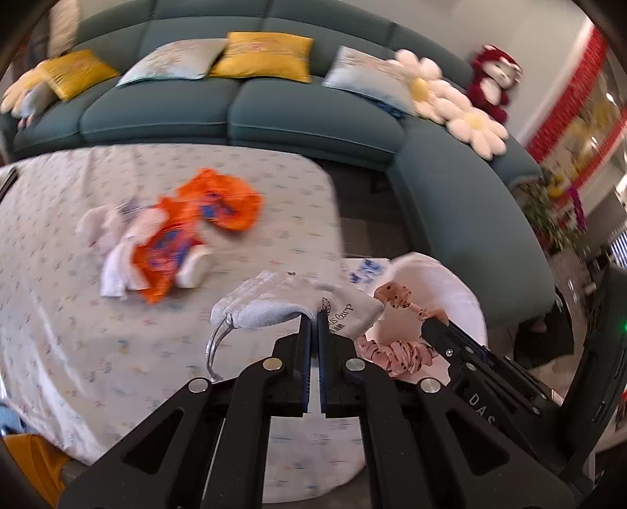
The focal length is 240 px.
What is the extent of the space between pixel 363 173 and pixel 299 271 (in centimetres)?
107.9

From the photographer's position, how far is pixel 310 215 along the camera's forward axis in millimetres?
398

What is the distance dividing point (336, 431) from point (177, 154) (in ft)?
1.771

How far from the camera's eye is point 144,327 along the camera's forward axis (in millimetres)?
231

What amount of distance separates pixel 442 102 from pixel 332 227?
4.237 ft

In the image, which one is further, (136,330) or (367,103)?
(367,103)

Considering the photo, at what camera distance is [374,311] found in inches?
5.63

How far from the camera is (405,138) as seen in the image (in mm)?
892

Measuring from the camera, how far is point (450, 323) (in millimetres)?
156

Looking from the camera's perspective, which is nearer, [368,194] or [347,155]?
[347,155]

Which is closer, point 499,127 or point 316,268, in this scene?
point 316,268

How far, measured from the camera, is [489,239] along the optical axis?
2.014ft

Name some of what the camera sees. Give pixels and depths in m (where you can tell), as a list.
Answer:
- red plush toy [494,82]
- pale patterned cloth [78,333]
- grey drawstring pouch [274,304]: 0.127 m
- teal sofa [314,114]: 0.783 m
- scrunchie [396,302]: 0.178 m

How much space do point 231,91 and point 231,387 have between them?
0.984 metres

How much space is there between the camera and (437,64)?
3.449 ft

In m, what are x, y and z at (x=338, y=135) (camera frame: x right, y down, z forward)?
(0.094, -0.455, 0.840)

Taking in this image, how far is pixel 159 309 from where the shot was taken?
0.817 ft

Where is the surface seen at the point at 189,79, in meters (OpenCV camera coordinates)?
(-0.500, -0.699, 0.679)
